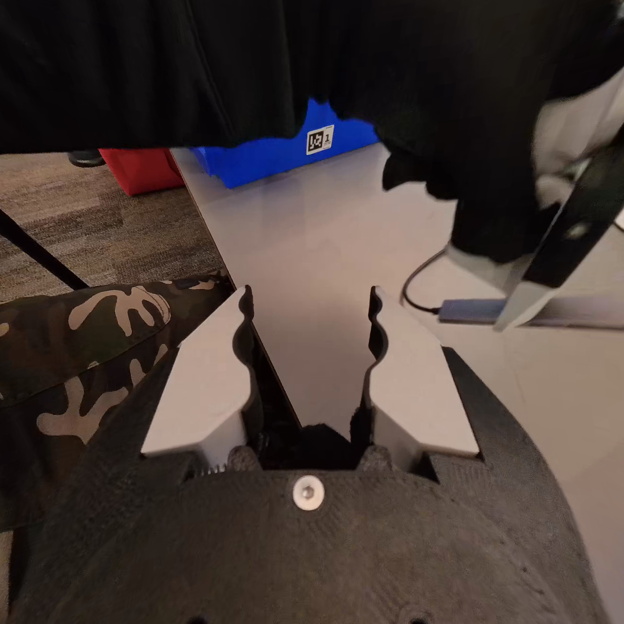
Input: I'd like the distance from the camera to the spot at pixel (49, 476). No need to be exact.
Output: ~19 centimetres.
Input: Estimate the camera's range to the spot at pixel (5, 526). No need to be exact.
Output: ~16 centimetres.
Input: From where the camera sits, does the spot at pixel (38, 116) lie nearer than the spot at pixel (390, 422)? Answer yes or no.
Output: No.
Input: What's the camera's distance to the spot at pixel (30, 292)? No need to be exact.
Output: ~101 centimetres.
